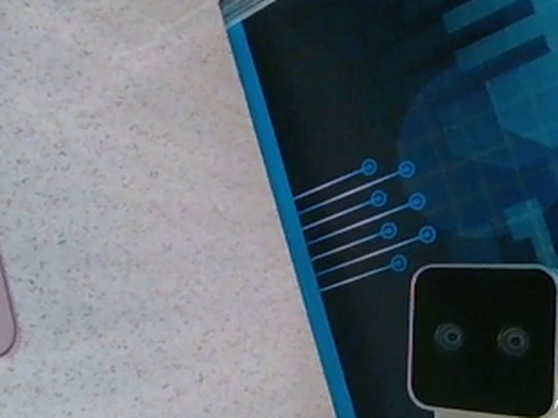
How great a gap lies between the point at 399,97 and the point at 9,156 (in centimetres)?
43.9

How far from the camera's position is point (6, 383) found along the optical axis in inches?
15.11

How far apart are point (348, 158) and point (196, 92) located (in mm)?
191

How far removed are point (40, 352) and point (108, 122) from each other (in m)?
0.208

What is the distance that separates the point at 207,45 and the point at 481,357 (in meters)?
0.609

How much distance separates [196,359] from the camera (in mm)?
535

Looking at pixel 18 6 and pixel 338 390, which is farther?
pixel 338 390

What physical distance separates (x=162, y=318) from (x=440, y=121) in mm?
375

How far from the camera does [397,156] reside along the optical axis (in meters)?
0.755

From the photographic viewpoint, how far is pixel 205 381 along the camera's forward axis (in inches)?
20.98

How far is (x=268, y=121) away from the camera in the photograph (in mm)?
837

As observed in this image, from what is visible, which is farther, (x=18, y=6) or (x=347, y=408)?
(x=347, y=408)

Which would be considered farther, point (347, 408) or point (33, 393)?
point (347, 408)

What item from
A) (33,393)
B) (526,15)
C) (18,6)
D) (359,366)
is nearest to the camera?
(33,393)

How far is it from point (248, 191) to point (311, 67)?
0.639 ft

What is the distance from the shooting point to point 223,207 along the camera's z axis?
0.654 meters

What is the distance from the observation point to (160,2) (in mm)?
696

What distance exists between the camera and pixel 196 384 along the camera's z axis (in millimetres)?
523

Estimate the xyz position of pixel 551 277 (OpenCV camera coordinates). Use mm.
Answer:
(73, 18, 186)

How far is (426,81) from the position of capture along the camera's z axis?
0.748 metres

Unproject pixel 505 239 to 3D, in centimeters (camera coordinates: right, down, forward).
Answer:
(22.4, 3.1, 68.8)

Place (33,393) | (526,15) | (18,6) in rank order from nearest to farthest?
1. (33,393)
2. (18,6)
3. (526,15)

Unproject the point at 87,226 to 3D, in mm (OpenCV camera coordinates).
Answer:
(-133, 13, 488)
